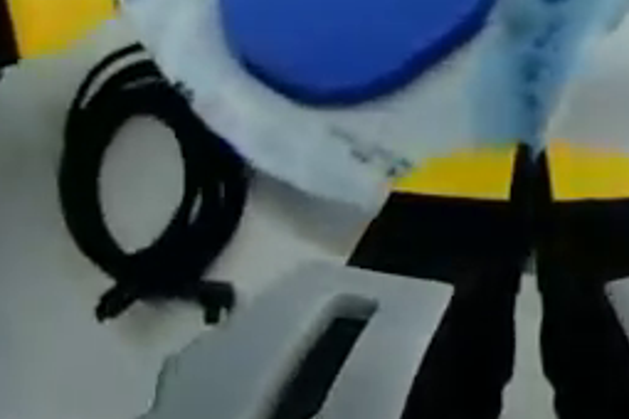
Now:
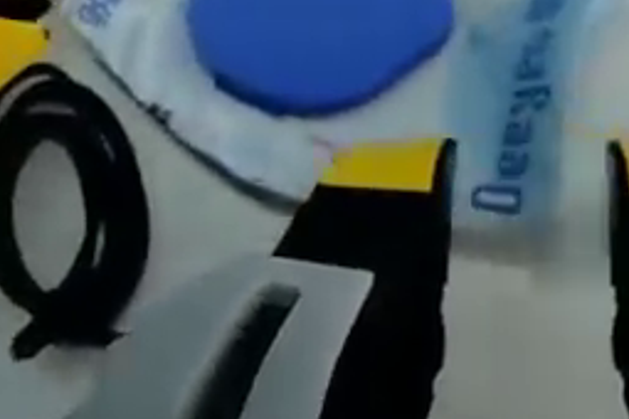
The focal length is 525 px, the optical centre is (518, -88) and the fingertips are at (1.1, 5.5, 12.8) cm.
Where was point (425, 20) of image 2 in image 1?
out of view
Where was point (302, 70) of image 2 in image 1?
[330, 53]
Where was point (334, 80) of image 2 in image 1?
[362, 63]
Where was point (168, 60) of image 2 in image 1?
[197, 37]
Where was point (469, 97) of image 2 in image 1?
[497, 73]
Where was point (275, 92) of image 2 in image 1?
[299, 78]
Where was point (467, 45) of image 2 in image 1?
[499, 20]
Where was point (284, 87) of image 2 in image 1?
[310, 73]
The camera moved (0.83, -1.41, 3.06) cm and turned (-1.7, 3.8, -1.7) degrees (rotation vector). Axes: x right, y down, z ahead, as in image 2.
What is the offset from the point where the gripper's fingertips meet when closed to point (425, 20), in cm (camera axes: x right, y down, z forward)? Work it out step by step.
Same point in image 1: out of view, so can't triangulate
Estimated depth ~ 16.7 cm
Right of the camera ~ -3.0 cm
Down from the camera ~ 3.6 cm
Offset = (right, down, depth) - fingertips = (-3.0, 3.6, 16.7) - (1.1, 5.5, 12.8) = (-4.1, -1.9, 3.9) cm
Is that point where the fingertips would close? no
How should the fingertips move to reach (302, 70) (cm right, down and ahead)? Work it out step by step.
Same point in image 1: (330, 53)
Lens distortion: too large to triangulate
Estimated depth ~ 15.2 cm
Right of the camera ~ -6.9 cm
Down from the camera ~ 5.1 cm
Offset = (right, down, depth) - fingertips = (-6.9, 5.1, 15.2) - (1.1, 5.5, 12.8) = (-8.0, -0.4, 2.4) cm
Is that point where the fingertips would close? no
